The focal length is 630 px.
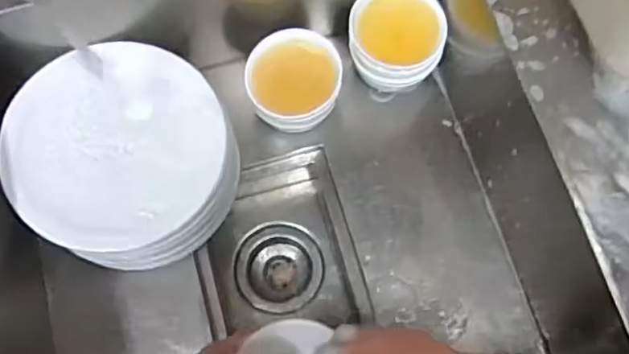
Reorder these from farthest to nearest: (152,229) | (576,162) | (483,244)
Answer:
(483,244) → (152,229) → (576,162)

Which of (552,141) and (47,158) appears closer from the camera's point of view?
(552,141)

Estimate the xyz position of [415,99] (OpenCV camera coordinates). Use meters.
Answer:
(0.129, -0.099, 0.805)

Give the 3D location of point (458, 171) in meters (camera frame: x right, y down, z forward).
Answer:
(0.178, -0.006, 0.777)

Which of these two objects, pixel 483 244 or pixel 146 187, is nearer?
pixel 146 187

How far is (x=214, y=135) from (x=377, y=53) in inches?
8.68

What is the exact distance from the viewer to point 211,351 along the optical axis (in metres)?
0.551

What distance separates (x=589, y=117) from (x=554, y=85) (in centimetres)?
4.4

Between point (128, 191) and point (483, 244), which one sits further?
point (483, 244)

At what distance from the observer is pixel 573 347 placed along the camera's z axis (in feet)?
2.201

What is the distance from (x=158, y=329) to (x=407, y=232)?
31.1cm

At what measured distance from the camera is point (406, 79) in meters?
0.755

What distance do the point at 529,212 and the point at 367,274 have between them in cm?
19.9

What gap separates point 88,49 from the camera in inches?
26.81

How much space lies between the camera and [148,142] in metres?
0.672

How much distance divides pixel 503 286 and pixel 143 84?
0.466m

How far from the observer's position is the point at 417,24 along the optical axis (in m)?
0.723

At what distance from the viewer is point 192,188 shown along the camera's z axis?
658 millimetres

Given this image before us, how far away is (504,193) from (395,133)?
0.513ft

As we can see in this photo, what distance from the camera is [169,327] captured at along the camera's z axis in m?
0.726

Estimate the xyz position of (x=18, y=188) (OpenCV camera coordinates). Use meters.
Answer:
(-0.303, 0.012, 0.643)

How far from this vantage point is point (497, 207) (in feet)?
2.446

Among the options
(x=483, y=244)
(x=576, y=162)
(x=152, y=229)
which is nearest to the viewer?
(x=576, y=162)
